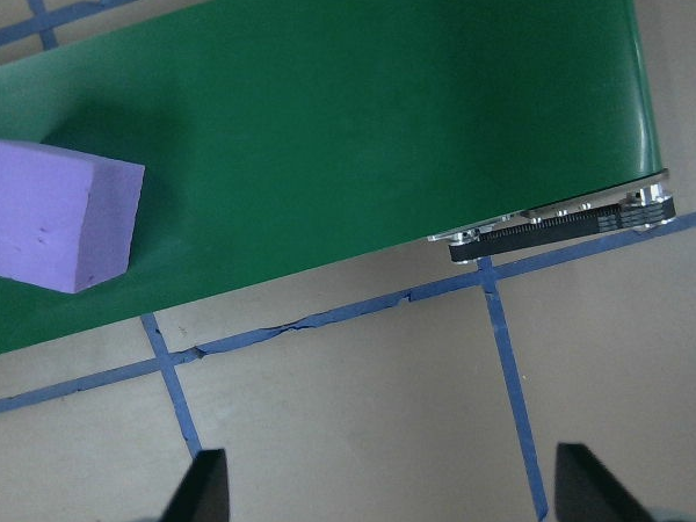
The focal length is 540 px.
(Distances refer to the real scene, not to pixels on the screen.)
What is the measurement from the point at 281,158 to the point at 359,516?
0.925 ft

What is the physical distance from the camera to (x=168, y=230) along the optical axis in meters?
0.297

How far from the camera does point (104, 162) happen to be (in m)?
0.259

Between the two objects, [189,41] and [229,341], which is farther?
[229,341]

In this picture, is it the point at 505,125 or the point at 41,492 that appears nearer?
the point at 505,125

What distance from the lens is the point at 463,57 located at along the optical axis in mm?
282

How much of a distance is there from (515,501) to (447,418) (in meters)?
0.087

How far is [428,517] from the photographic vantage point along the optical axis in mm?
409

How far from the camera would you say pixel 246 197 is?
29.4 cm

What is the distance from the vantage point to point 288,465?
15.87 inches

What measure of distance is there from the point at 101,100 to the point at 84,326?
0.126m

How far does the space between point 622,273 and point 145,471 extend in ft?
1.238

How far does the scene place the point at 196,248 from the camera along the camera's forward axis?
298mm

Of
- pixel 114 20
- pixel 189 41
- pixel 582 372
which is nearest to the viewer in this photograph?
pixel 189 41

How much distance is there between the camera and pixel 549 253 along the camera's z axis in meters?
0.370

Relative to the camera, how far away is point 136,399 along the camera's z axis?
0.395 meters

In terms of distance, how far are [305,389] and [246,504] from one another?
105mm

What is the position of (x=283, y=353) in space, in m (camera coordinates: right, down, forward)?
(-0.046, 0.067, 0.387)

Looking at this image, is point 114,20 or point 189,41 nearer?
point 189,41

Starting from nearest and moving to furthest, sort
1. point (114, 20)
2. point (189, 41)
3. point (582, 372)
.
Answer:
point (189, 41)
point (114, 20)
point (582, 372)

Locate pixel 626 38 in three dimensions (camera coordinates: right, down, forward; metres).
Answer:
(0.145, -0.116, 0.278)

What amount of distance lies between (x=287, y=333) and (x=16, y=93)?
0.218m

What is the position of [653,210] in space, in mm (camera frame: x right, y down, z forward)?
(167, -28, 292)
